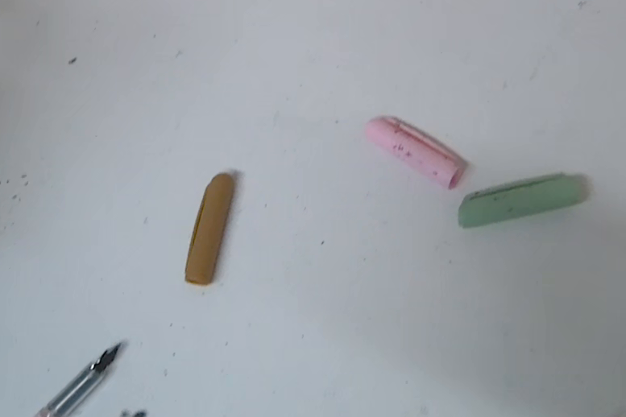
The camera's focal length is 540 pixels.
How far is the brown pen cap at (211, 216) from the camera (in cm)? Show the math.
True span ≈ 5.9 cm
Endpoints: (196, 283), (222, 172)
Apparent span = √((222 - 196)² + (283 - 172)²) = 114 px
Depth = focal length · true span / apparent span = 540 · 5.9 / 114 = 27.9 cm
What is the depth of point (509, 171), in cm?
27.9
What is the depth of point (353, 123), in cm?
31.3
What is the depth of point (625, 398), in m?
0.23
